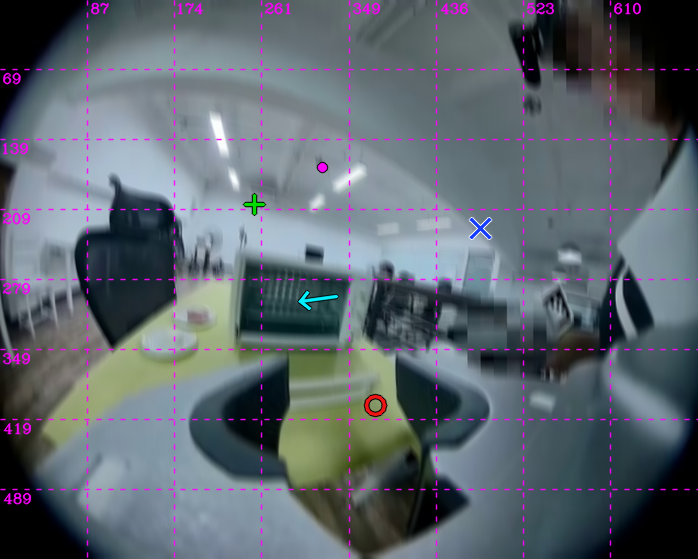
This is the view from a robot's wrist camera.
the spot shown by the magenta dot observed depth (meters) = 4.0
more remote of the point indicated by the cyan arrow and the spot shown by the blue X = spot shown by the blue X
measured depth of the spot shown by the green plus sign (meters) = 5.0
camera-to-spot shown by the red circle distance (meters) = 0.3
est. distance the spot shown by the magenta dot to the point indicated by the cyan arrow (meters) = 4.6
